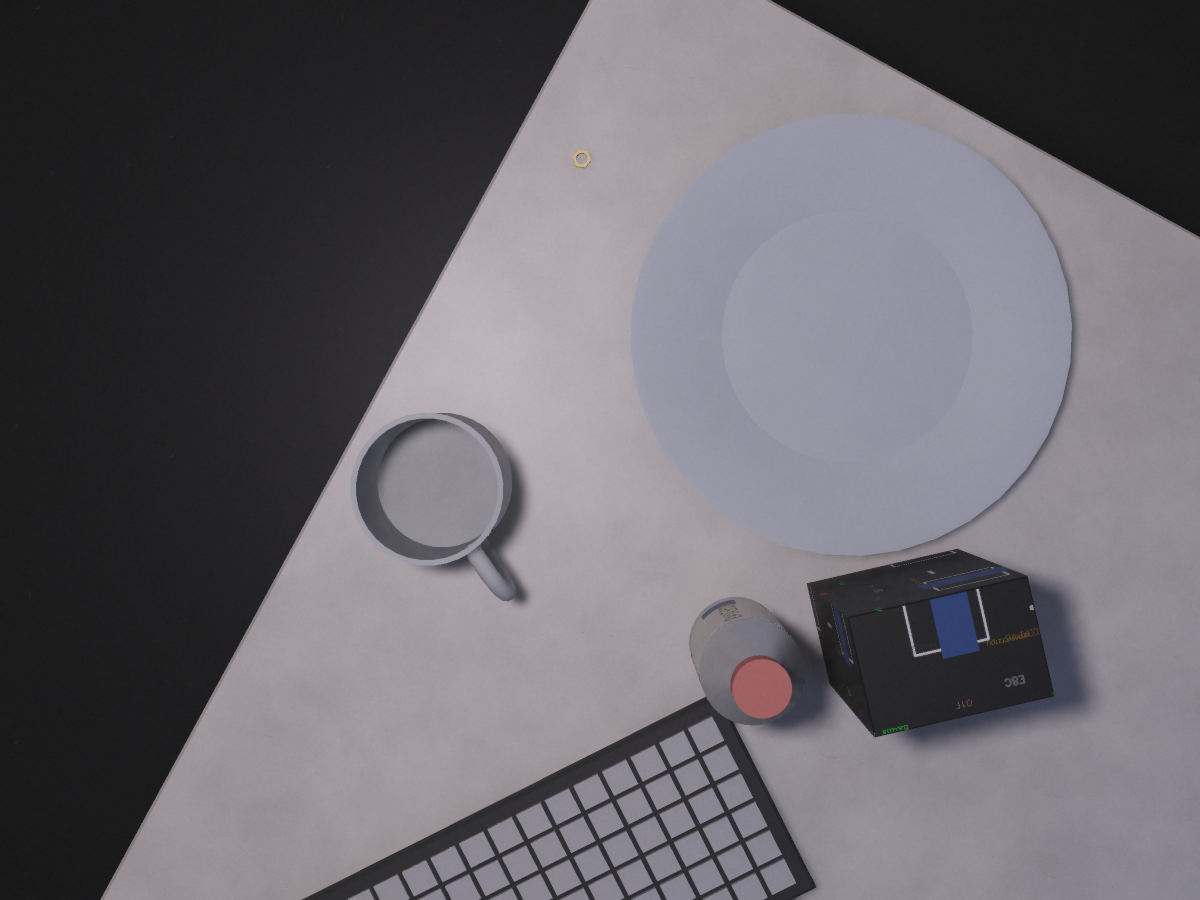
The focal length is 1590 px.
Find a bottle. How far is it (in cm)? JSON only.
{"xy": [746, 661], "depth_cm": 80.4}
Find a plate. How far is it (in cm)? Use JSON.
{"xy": [851, 334], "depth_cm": 94.8}
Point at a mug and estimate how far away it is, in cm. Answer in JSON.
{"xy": [435, 493], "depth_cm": 95.1}
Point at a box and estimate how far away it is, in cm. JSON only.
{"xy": [930, 640], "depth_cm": 79.7}
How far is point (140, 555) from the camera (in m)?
1.616
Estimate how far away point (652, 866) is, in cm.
94.3
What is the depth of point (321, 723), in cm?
95.8
